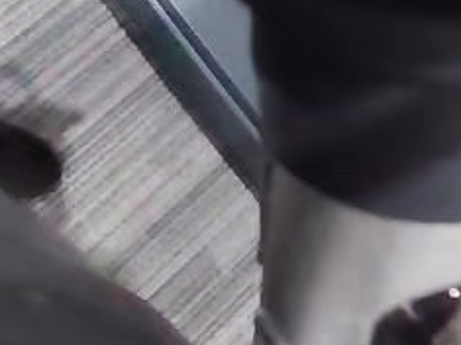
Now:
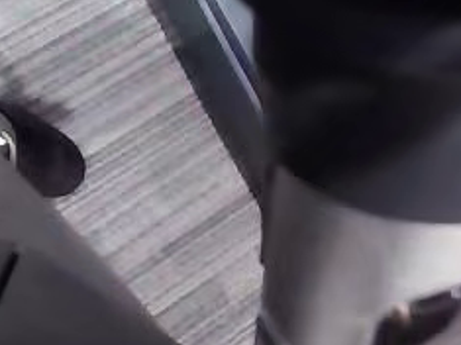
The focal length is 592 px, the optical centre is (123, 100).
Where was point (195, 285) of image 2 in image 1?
[184, 260]
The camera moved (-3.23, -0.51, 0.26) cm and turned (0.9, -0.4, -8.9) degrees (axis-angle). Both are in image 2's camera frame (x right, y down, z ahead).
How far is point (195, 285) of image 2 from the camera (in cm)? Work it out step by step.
In image 1: (184, 260)
Lens distortion: small
Corrected for the turn = (184, 260) rotated by (-0.9, 0.4, 8.9) degrees = (162, 278)
Parallax in x = 162 - 195 = -33 px
Pixels from centre = 162 - 123 = 39 px
Depth = (focal length * move right - pixels from centre * move ahead) / parallax = (592 * (-3.23) - 39 * 0.26) / (-33) = (-1912.16 - 10.14) / (-33) = -1922.3 / (-33) = 58.3 cm
